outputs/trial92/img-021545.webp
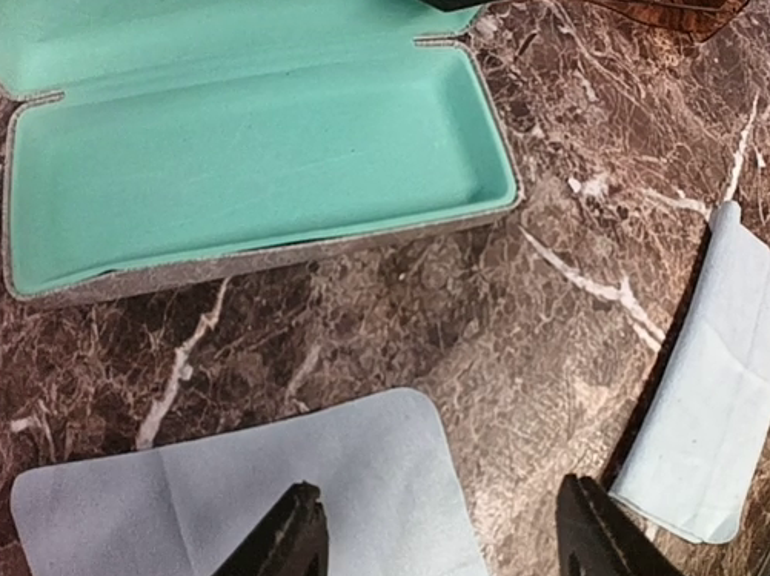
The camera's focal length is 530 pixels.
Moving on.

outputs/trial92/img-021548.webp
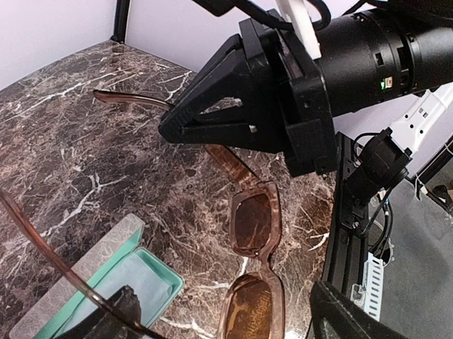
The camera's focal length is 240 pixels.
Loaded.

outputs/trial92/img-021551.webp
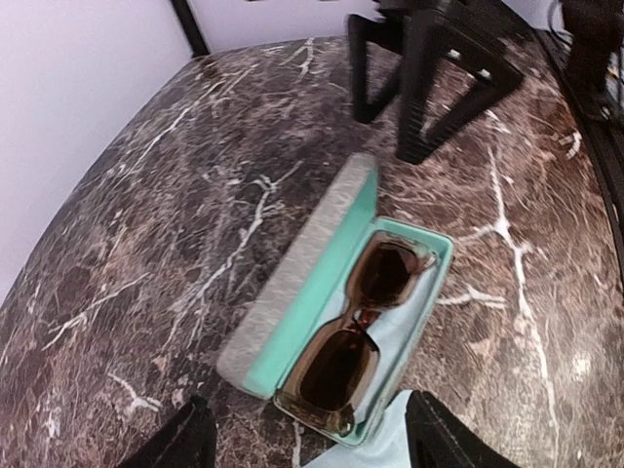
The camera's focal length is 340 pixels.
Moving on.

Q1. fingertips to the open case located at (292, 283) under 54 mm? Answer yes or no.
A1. no

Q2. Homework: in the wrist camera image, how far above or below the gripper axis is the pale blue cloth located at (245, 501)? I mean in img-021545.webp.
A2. down 39 mm

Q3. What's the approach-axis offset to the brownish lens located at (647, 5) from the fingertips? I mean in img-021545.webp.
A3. 204 mm

